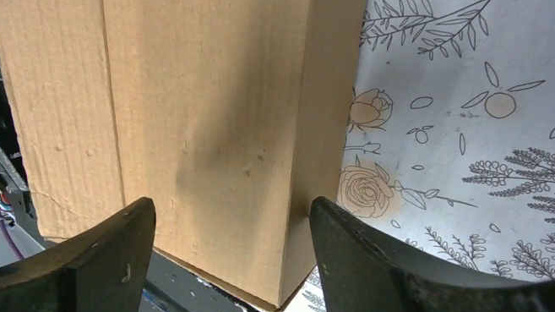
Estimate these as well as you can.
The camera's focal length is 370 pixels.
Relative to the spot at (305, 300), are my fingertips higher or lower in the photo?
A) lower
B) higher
B
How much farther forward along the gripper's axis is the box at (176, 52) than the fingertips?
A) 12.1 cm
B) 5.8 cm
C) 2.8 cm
C
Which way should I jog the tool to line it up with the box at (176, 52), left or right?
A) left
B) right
A
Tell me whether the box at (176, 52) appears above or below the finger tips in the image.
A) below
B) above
B
